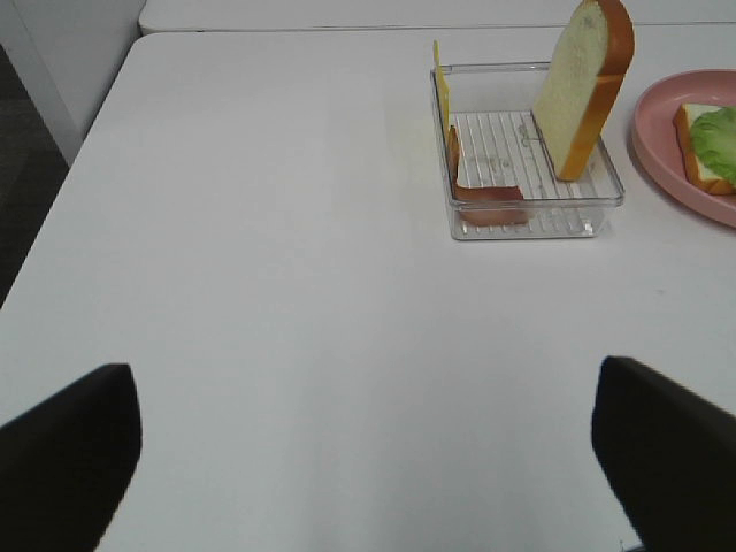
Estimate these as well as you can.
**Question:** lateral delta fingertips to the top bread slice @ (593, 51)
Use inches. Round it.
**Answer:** 7 inches to the right

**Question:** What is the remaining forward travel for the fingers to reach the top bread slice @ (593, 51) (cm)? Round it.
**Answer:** 37 centimetres

